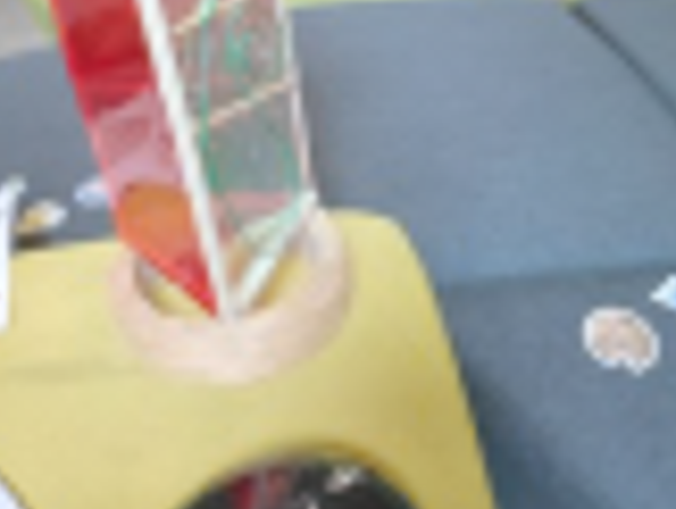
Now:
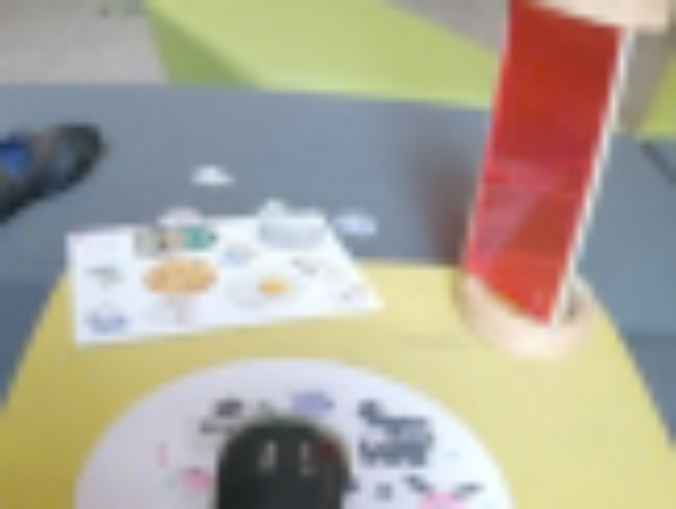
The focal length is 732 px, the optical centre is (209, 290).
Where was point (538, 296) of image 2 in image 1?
[190, 273]
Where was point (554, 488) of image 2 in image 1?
out of view
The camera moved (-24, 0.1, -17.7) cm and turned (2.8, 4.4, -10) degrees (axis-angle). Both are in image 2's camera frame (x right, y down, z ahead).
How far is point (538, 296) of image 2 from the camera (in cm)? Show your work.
Same point in image 1: (190, 273)
Lens distortion: too large to triangulate
Estimated depth ~ 44.0 cm
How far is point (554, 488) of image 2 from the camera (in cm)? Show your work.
Same point in image 1: out of view, so can't triangulate
Estimated depth ~ 36.4 cm
